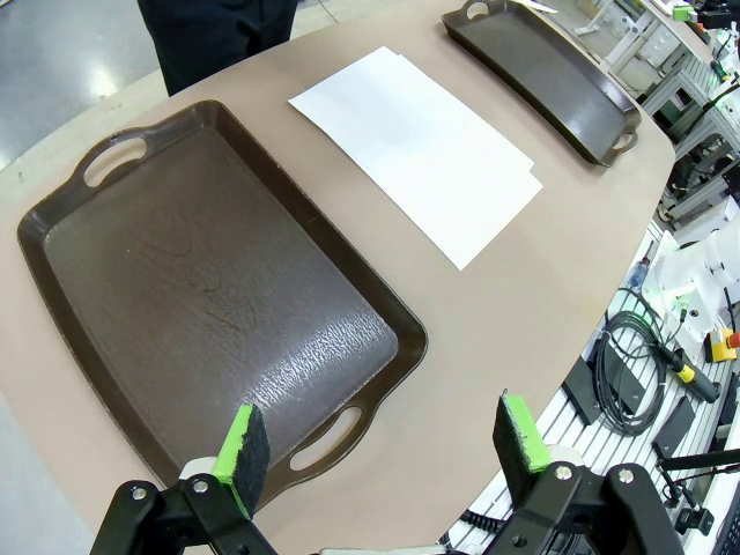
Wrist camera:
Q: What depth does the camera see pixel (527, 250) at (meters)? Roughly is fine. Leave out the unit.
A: 0.52
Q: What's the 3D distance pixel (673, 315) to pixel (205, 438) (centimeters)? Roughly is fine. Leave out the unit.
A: 88
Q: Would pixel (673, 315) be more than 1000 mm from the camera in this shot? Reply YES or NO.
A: NO
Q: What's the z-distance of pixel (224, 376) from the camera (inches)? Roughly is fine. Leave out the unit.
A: 15
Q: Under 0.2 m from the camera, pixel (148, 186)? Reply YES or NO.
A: NO
